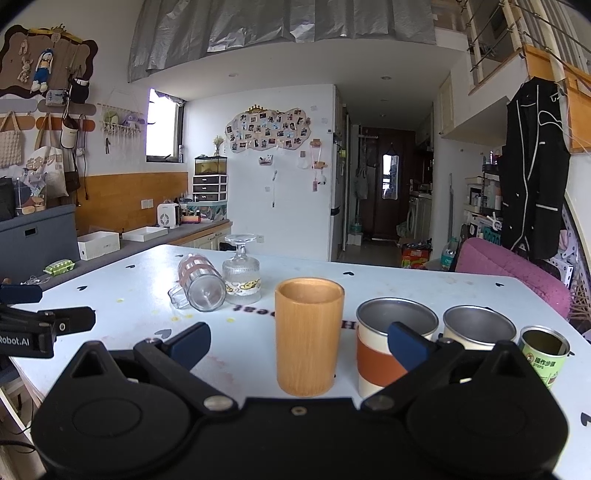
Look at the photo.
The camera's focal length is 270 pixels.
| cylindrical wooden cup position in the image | (309, 335) |
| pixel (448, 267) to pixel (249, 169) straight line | 2.11 m |
